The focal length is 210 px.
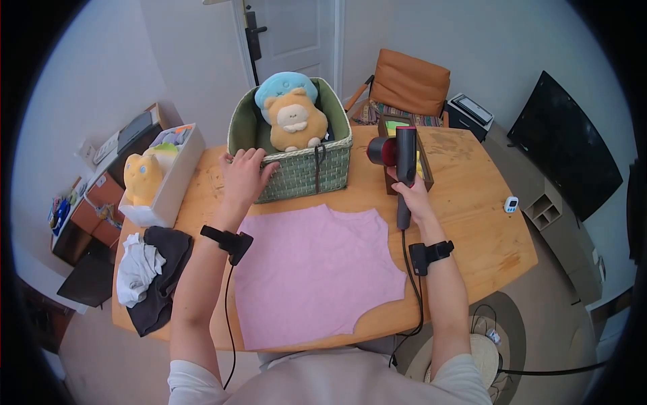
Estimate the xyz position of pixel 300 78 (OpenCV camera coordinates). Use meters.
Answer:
(-0.088, -0.430, 0.565)

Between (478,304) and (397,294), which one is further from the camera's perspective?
(478,304)

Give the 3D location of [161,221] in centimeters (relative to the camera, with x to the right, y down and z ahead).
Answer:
(-49.8, 2.8, 46.8)

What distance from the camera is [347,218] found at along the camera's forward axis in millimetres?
521

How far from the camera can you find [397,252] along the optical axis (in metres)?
0.48

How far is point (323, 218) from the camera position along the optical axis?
0.52 meters

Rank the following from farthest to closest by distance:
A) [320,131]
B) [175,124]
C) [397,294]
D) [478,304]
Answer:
[478,304] > [175,124] > [320,131] > [397,294]

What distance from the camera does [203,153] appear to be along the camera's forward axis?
0.68 m

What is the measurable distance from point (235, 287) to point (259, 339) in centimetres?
13.8

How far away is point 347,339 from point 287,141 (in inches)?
21.85

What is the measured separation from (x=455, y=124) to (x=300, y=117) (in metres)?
1.43

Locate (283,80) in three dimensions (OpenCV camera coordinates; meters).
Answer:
(-0.141, -0.417, 0.551)

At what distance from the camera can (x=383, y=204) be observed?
0.56 meters

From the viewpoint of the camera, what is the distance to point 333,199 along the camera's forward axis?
55.9cm

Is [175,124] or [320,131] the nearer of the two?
[320,131]

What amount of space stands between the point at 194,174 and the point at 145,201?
9.04 inches

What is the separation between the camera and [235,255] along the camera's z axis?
38.0 cm

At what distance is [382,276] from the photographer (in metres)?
0.45

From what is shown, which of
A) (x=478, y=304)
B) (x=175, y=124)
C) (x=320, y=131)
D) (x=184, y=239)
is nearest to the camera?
(x=184, y=239)

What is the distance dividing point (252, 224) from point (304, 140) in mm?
285

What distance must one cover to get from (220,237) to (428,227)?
42.2 cm

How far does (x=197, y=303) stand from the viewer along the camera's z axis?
28.7 centimetres

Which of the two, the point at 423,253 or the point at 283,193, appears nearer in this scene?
the point at 423,253
